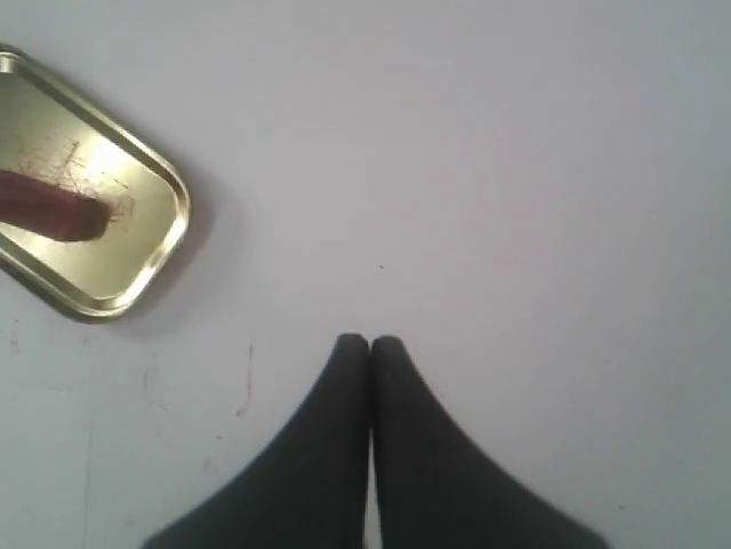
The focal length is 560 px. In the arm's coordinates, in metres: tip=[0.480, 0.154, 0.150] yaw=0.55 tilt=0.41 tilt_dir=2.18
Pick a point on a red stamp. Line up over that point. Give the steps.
Red stamp: pixel (51, 211)
Spot straight below the gripper: (369, 337)
Error right in the picture: about -0.147 m
Error up in the picture: about 0.055 m
Picture right, in the arm's axes = (cos(yaw), sin(yaw)) = (cos(0.55), sin(0.55)) = (0.853, 0.523)
Picture up, in the arm's axes = (-sin(yaw), cos(yaw)) = (-0.523, 0.853)
Move = error right * picture right + error up * picture up = -0.147 * (0.853, 0.523) + 0.055 * (-0.523, 0.853) = (-0.154, -0.030) m
Target = tip + move = (0.480, 0.154) + (-0.154, -0.030) = (0.326, 0.124) m
Distance to move = sqrt((-0.154)^2 + (-0.030)^2) = 0.157 m
Lined up to begin with (within 0.02 m)? 0.157 >= 0.02, so no
